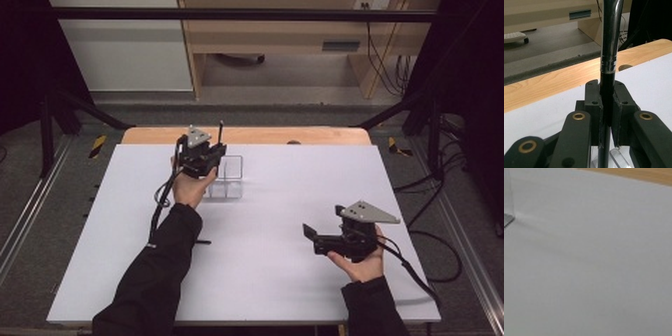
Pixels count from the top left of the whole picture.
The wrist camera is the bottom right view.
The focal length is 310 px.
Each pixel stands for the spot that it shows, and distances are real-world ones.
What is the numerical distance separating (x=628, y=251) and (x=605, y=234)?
3.5 cm

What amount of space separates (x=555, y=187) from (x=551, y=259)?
0.144 meters

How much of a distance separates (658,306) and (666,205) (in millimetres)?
156

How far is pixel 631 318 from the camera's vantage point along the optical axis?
0.833ft

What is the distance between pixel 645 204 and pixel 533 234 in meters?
0.139

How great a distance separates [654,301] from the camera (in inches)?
10.58

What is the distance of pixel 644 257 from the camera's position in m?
0.312

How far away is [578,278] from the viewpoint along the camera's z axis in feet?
0.937

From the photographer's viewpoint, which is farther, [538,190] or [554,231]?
[538,190]

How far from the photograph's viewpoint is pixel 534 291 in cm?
27.0

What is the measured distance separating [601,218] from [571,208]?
40 millimetres

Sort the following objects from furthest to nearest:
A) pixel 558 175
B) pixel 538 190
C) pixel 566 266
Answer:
pixel 558 175 → pixel 538 190 → pixel 566 266

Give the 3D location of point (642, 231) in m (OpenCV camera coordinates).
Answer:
(0.055, -0.021, 0.345)

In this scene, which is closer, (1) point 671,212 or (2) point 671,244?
(2) point 671,244

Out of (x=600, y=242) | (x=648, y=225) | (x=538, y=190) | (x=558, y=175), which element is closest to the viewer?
(x=600, y=242)

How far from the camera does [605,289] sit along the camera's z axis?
0.908 ft

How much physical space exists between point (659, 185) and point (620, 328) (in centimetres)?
23.2

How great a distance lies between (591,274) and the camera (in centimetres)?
29.1

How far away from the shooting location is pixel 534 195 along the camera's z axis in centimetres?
39.7

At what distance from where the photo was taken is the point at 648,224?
13.93 inches

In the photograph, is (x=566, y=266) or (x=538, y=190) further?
(x=538, y=190)

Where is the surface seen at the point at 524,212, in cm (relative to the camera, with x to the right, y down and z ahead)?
(-7.6, -4.7, 36.6)

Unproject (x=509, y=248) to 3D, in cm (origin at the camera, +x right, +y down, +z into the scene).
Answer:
(-8.2, -0.4, 31.6)
